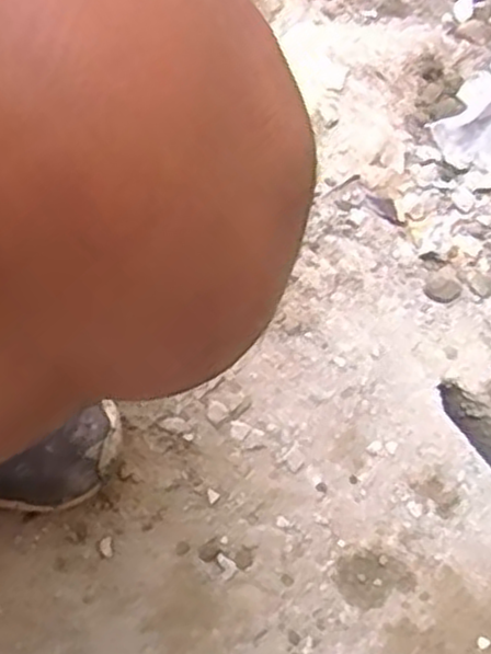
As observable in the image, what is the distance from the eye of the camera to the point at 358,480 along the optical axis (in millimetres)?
575

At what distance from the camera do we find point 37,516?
55.5 centimetres

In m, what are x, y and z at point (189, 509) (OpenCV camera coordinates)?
(-0.039, 0.123, 0.561)

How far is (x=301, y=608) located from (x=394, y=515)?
0.087 meters

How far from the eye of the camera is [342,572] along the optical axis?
551 millimetres

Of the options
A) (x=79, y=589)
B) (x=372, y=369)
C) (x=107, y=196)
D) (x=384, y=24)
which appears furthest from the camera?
(x=384, y=24)

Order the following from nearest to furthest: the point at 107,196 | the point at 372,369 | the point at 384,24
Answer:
the point at 107,196 → the point at 372,369 → the point at 384,24

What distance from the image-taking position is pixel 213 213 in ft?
0.583

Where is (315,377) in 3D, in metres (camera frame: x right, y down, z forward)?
(0.048, 0.036, 0.598)

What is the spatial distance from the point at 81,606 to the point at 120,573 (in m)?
0.031

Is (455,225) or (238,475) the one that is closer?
(238,475)

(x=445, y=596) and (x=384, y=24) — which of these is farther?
(x=384, y=24)

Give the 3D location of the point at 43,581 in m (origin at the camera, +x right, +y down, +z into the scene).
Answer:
(-0.131, 0.165, 0.536)

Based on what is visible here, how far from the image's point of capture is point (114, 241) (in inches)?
6.39

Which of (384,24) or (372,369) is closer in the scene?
(372,369)

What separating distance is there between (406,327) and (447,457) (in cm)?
9.9

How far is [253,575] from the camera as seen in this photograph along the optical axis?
21.57 inches

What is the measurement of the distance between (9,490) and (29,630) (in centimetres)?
8.9

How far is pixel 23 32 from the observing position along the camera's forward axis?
15.4cm

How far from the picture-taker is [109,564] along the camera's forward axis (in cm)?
54.3

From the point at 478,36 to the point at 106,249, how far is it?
0.628 meters

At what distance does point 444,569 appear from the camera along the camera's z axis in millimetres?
558

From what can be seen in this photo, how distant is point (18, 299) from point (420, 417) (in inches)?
18.27
